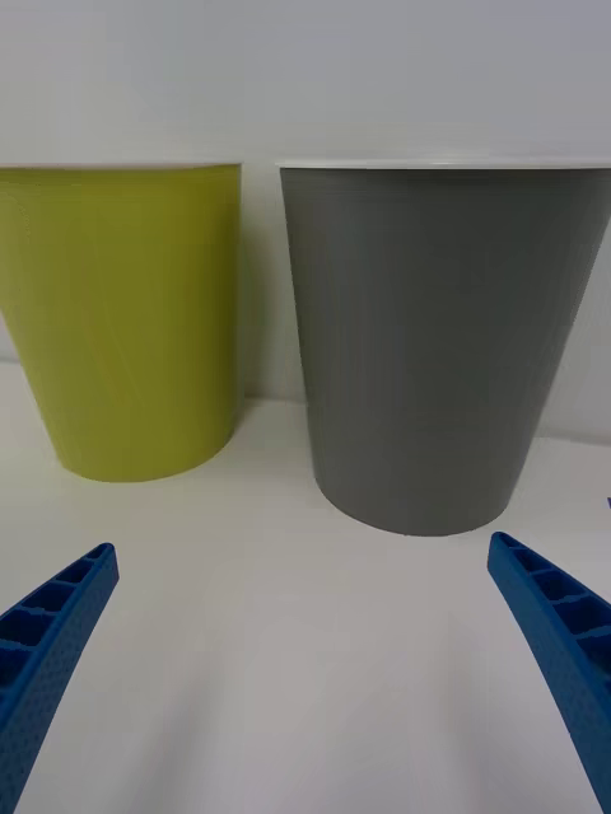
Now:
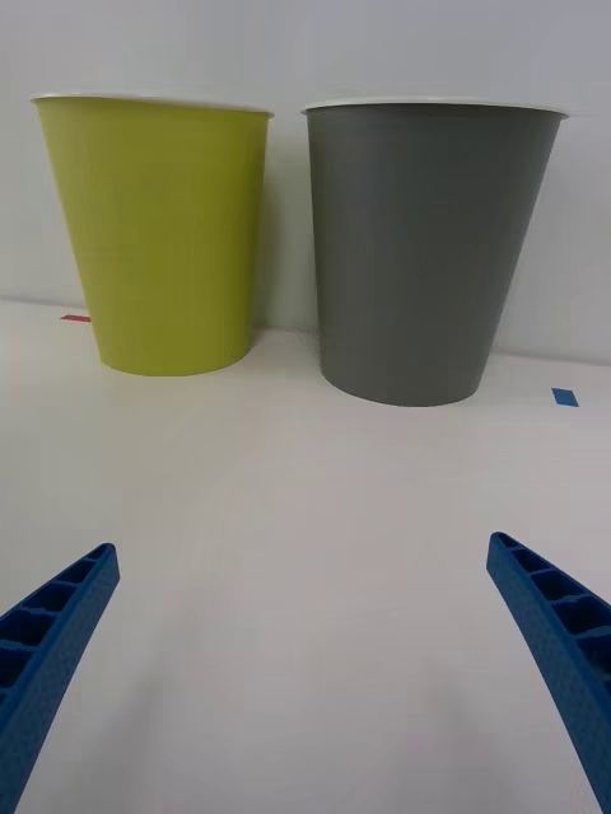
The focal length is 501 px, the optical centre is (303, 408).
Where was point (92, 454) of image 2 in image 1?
hidden
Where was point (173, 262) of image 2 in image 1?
[123, 355]
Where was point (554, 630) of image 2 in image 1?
on the gripper
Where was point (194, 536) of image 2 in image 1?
out of view
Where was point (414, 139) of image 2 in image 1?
[419, 215]
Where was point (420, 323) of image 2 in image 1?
[433, 441]
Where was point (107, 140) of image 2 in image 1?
[24, 216]
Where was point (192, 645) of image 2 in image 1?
out of view
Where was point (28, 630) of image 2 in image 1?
on the gripper
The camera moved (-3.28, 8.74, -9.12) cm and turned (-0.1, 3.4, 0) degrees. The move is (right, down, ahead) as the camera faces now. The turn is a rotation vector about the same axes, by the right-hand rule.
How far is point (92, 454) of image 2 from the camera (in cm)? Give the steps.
Match in image 1: hidden, so can't triangulate
Depth ~ 35.1 cm
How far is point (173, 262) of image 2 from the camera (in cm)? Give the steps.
Match in image 1: (123, 355)
Lens distortion: small
Corrected for the turn = (123, 355) rotated by (0.1, -3.4, 0) degrees = (89, 353)
Disparity in y = 353 - 262 = 91 px
Pixels from centre = 353 - 408 = -55 px
Depth = (focal length * move down - pixels from centre * move ahead) / disparity = (501 * 8.74 - (-55) * (-9.12)) / 91 = (4378.74 - 501.6) / 91 = 3877.14 / 91 = 42.6 cm
